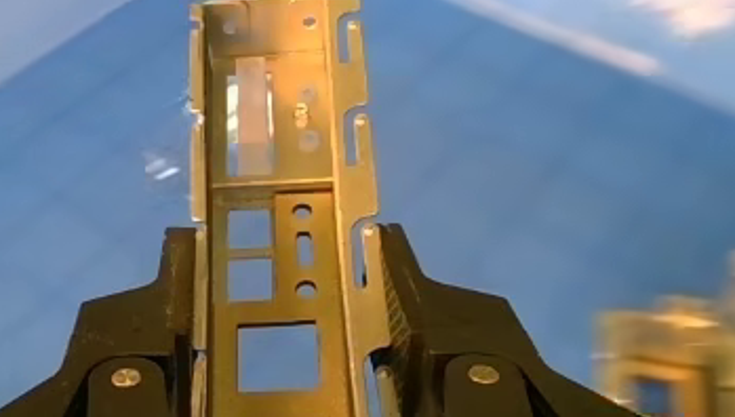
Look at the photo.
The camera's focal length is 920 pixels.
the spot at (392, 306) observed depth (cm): 14.7
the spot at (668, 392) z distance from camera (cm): 24.3
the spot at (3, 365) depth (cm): 24.8
